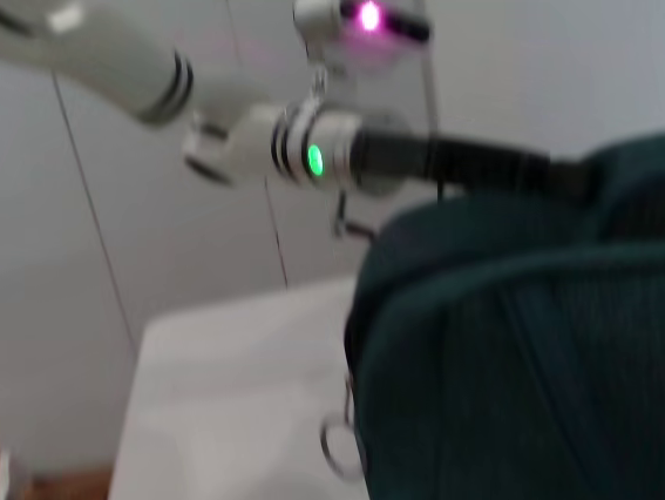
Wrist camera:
Query: What's the depth of the spot at (149, 162) in this frame (metres)?
Result: The spot at (149, 162) sits about 1.47 m away.
Query: What's the depth of the spot at (115, 52) in this frame (metres)?
Result: The spot at (115, 52) sits about 0.45 m away.
Query: What's the depth of the spot at (19, 400) in this frame (metres)?
Result: The spot at (19, 400) sits about 1.71 m away.
Query: What's the depth of the spot at (651, 25) in this frame (metres)?
Result: The spot at (651, 25) sits about 0.76 m away.
Query: What's the depth of the spot at (95, 363) in this frame (metres)?
Result: The spot at (95, 363) sits about 1.68 m away.
